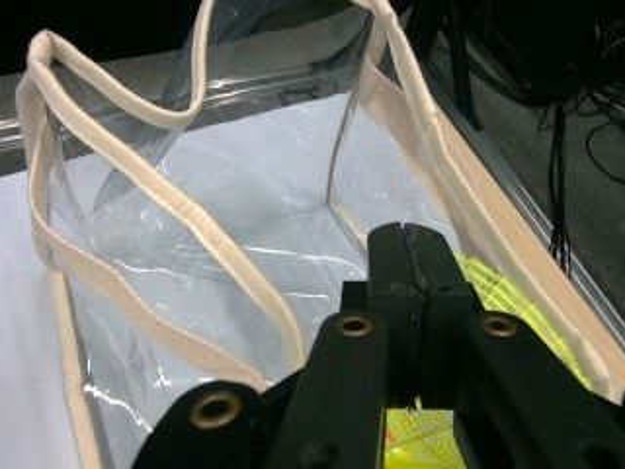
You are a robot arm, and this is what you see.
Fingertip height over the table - 23 centimeters
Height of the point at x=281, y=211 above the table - 0 centimeters
